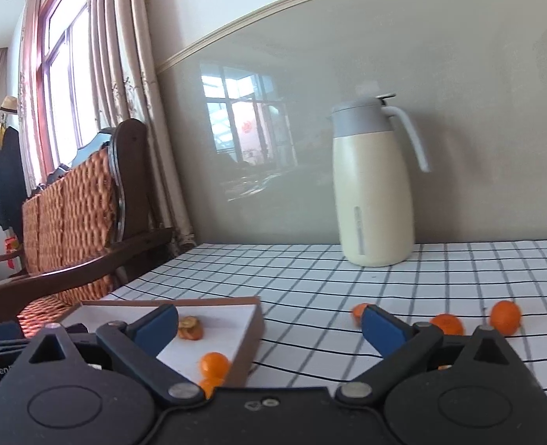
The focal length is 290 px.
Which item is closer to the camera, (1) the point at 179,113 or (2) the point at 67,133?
(1) the point at 179,113

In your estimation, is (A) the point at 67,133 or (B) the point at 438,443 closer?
(B) the point at 438,443

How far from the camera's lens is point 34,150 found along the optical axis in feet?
4.820

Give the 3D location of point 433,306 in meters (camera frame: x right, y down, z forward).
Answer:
(0.199, 0.102, 0.315)

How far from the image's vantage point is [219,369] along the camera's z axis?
0.256m

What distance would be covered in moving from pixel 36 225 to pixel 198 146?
48.81 inches

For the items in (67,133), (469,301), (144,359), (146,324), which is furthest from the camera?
(67,133)

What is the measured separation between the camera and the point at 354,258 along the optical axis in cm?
47.5

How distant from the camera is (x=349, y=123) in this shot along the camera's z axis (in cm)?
42.6

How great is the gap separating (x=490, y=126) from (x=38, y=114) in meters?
2.424

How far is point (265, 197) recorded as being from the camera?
70.3cm

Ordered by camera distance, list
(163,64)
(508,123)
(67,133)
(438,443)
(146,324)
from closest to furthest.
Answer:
(438,443), (146,324), (508,123), (163,64), (67,133)

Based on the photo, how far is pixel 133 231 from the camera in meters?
0.738

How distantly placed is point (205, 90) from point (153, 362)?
0.766 m

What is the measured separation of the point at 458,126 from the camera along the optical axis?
1.446ft

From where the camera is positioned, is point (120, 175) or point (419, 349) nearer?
point (419, 349)

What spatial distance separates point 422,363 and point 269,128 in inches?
24.98

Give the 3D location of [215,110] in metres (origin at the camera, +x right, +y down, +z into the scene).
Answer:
(-0.148, -0.290, 0.708)

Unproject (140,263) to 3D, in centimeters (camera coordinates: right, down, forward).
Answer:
(-35.4, 10.6, 72.1)

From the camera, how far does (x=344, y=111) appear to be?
42.8 centimetres

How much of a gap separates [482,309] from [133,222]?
0.793m

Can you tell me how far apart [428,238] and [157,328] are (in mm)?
549

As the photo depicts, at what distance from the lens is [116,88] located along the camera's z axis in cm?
76.4
